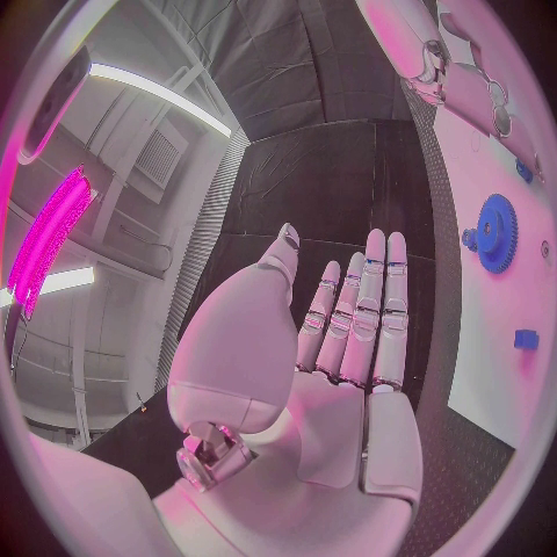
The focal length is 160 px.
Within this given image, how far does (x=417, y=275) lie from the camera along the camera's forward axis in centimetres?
49.0

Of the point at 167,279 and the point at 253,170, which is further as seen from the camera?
the point at 167,279

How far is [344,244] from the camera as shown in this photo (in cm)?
62.1

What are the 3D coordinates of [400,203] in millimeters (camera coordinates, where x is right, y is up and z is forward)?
(522, 266, 537)

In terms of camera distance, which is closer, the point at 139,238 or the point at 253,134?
the point at 253,134

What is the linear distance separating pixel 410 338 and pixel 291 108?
1.17 meters

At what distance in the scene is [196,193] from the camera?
1.53 metres

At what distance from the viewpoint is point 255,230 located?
84.9cm

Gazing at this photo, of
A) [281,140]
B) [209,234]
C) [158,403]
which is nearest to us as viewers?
[158,403]

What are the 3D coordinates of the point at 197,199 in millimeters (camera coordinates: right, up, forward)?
(-914, 722, 1536)

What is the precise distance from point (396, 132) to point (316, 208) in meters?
0.61

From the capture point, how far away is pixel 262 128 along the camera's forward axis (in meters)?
0.95

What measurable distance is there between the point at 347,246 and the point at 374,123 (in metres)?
0.68

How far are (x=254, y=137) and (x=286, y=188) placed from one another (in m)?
0.58

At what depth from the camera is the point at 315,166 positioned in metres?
0.76

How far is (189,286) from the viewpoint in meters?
1.20

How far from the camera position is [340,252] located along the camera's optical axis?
62.2 cm

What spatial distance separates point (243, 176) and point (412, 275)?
1.10 metres

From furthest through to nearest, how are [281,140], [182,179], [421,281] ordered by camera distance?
[182,179] > [281,140] > [421,281]

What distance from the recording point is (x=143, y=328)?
1.22 meters

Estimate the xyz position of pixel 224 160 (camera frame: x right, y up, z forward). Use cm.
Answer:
(-57.3, 98.4, 139.7)

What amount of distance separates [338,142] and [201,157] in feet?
5.41

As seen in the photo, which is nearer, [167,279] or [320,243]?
[320,243]
